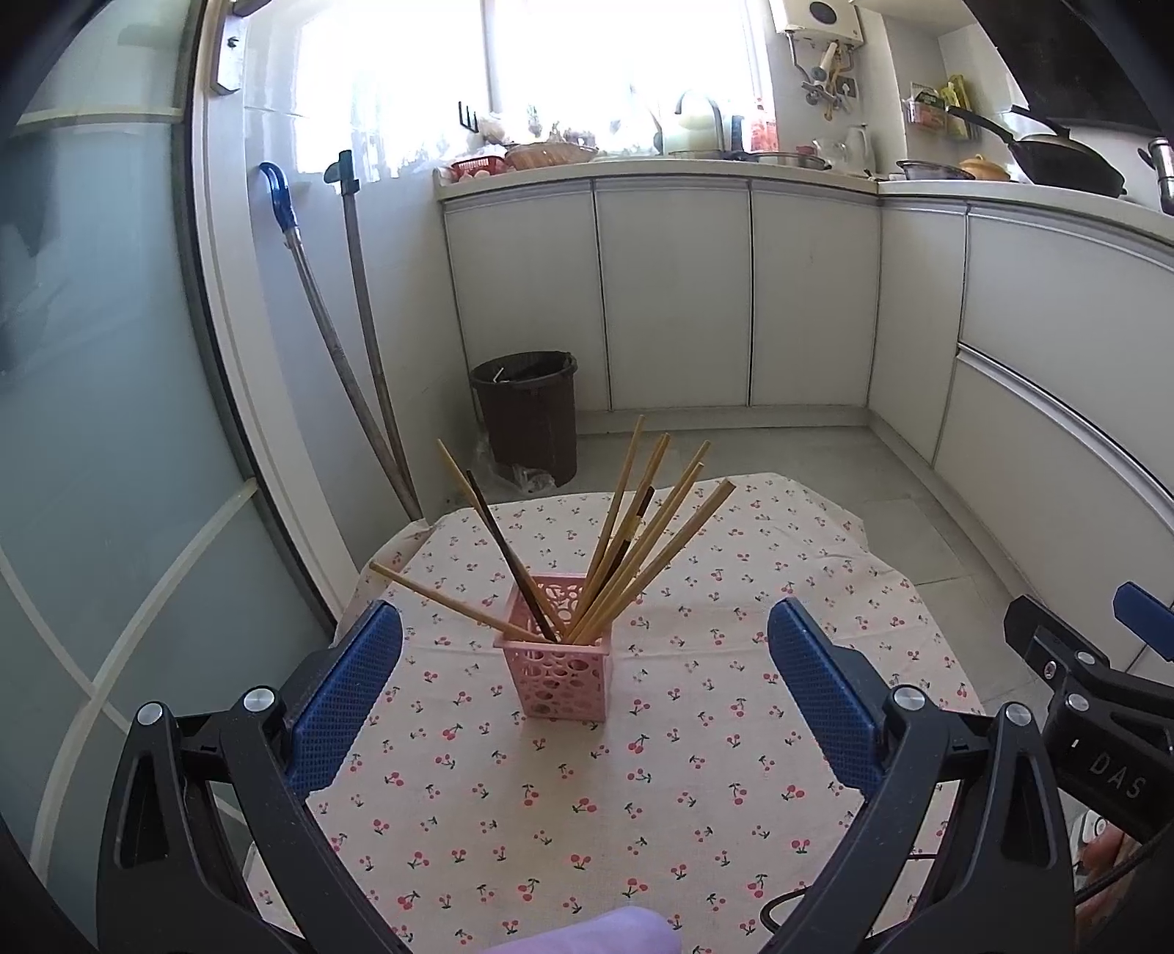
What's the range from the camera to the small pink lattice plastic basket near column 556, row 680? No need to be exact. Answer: 30 cm
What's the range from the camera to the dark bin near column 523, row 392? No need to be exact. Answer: 97 cm
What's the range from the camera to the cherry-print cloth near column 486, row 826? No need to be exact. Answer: 25 cm
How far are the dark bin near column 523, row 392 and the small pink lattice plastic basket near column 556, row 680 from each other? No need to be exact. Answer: 76 cm
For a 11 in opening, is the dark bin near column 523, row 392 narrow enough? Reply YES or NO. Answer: YES
